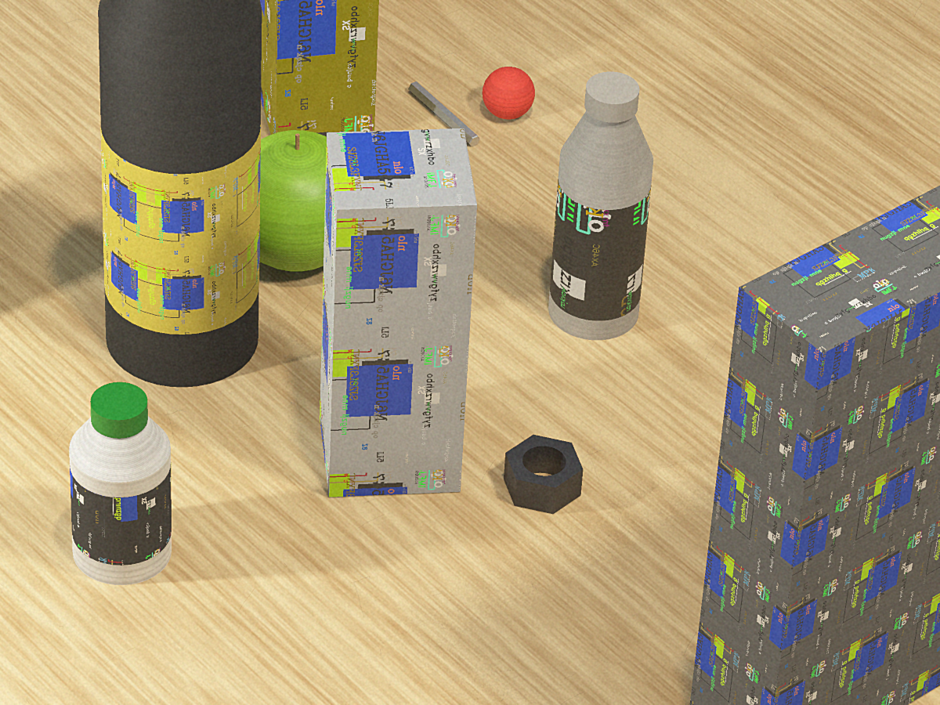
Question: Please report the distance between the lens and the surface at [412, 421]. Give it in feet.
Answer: 6.9 feet

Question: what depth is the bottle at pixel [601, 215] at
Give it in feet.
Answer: 7.1 feet

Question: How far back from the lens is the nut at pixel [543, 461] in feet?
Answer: 7.0 feet

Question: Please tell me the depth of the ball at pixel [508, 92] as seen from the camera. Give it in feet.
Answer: 7.8 feet

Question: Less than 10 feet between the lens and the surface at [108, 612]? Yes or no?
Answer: yes

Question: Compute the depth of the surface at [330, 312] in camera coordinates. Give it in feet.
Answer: 6.8 feet

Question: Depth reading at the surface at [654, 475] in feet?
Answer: 7.1 feet

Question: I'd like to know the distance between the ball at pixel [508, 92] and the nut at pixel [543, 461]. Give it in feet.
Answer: 1.0 feet

